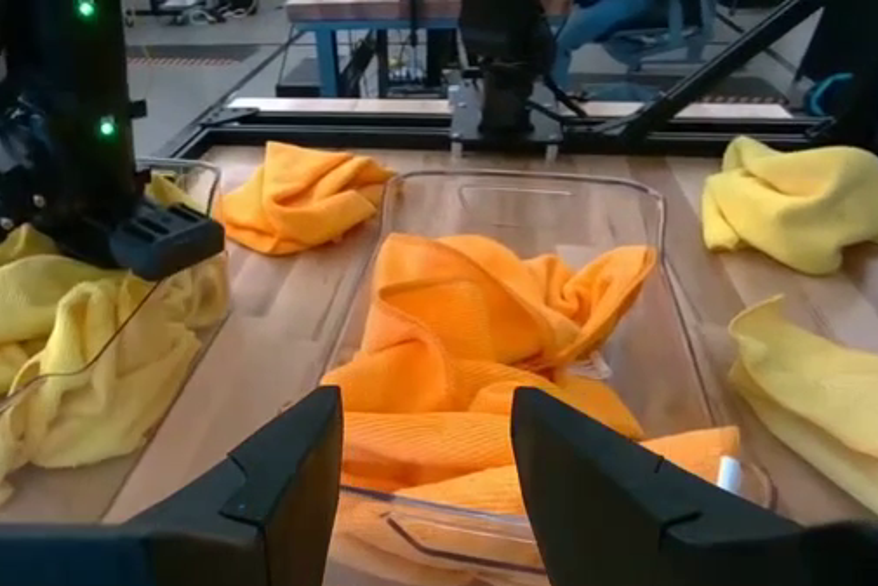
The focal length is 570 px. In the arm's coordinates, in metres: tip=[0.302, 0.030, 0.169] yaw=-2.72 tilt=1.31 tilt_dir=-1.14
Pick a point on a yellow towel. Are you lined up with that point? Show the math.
Yellow towel: pixel (844, 400)
Spot straight below the gripper: below the image
Offset right in the image ≈ 0.233 m
Offset up in the image ≈ 0.142 m
Image right, in the arm's axes = (cos(yaw), sin(yaw)) = (cos(-2.72), sin(-2.72)) = (-0.912, -0.409)
Image up, in the arm's axes = (-sin(yaw), cos(yaw)) = (0.409, -0.912)
Move = offset right * image right + offset up * image up = 0.233 * (-0.912, -0.409) + 0.142 * (0.409, -0.912) = (-0.154, -0.225) m
Goal = tip + move = (0.302, 0.030) + (-0.154, -0.225) = (0.148, -0.195) m
Distance to move = sqrt((-0.154)^2 + (-0.225)^2) = 0.273 m
Lined up (within 0.02 m)? 0.273 >= 0.02, so no
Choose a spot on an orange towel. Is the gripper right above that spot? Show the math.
Orange towel: pixel (485, 319)
Spot straight below the gripper: below the image
Offset right in the image ≈ 0.035 m
Offset up in the image ≈ 0.146 m
Image right, in the arm's axes = (cos(yaw), sin(yaw)) = (cos(-2.72), sin(-2.72)) = (-0.912, -0.409)
Image up, in the arm's axes = (-sin(yaw), cos(yaw)) = (0.409, -0.912)
Move = offset right * image right + offset up * image up = 0.035 * (-0.912, -0.409) + 0.146 * (0.409, -0.912) = (0.028, -0.147) m
Goal = tip + move = (0.302, 0.030) + (0.028, -0.147) = (0.330, -0.117) m
Distance to move = sqrt(0.028^2 + (-0.147)^2) = 0.150 m
Lined up (within 0.02 m)? 0.150 >= 0.02, so no
